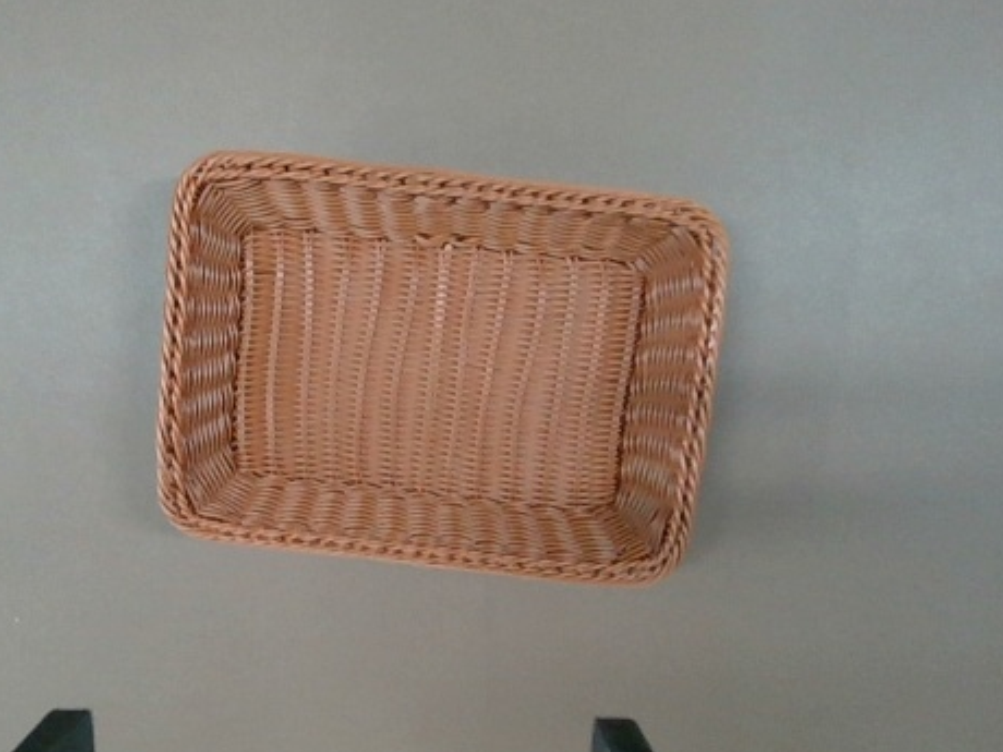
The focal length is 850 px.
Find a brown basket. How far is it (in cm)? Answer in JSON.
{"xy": [441, 369], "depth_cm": 58.6}
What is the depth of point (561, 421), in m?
0.587
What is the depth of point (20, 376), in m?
0.593
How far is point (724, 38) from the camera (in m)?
0.552
